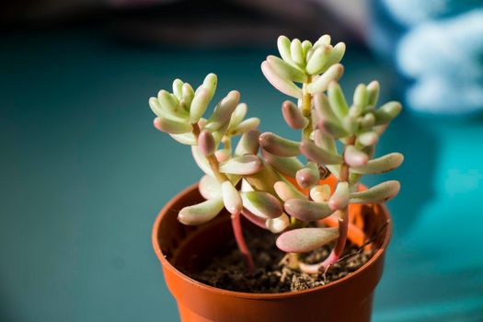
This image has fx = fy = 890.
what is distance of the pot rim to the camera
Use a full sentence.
The image puts the pot rim at a depth of 0.207 m.
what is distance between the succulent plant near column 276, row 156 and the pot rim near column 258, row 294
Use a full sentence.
Between the succulent plant near column 276, row 156 and the pot rim near column 258, row 294, the distance is 0.036 m.
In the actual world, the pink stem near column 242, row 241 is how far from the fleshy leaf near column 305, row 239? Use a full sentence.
The segment joining the pink stem near column 242, row 241 and the fleshy leaf near column 305, row 239 has a length of 0.029 m.
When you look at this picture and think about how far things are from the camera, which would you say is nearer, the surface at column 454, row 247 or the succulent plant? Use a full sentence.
Depth-wise, of the surface at column 454, row 247 and the succulent plant, the nearer is the succulent plant.
